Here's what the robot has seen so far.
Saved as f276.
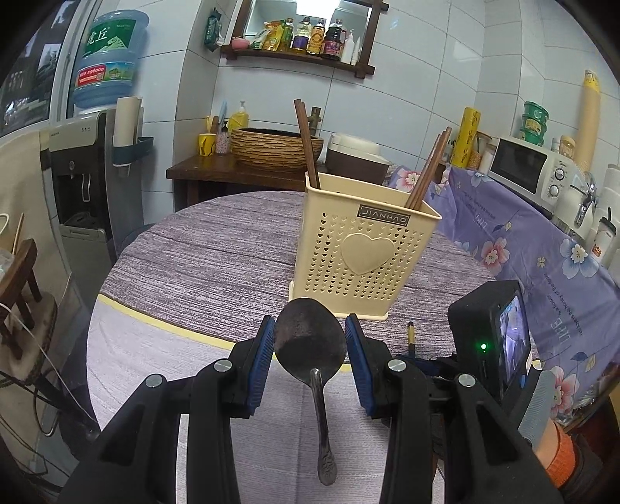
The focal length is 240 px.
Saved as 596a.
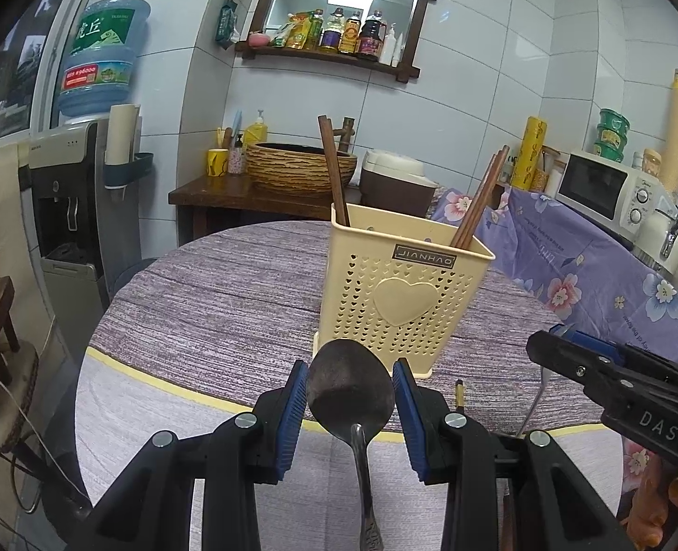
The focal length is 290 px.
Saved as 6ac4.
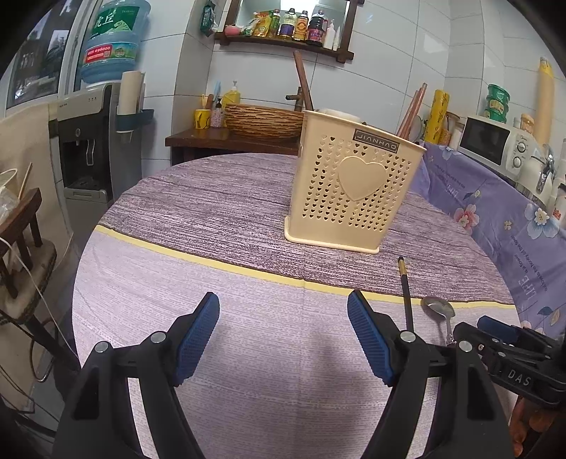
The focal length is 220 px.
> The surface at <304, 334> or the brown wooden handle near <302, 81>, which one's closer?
the surface at <304, 334>
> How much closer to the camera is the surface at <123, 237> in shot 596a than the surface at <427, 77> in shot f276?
15.5 centimetres
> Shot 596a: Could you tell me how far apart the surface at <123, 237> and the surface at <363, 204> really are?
approximately 79.6 centimetres
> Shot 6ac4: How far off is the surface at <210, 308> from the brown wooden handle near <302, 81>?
approximately 24.5 centimetres
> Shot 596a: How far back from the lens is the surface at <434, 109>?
approximately 106.5 centimetres
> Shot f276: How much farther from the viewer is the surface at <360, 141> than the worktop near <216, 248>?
approximately 35.1 centimetres
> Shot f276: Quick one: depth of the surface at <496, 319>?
approximately 9.2 centimetres
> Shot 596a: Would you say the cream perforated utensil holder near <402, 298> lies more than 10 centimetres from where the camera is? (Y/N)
Y
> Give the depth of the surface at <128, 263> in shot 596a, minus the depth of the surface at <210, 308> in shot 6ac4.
70.2 centimetres
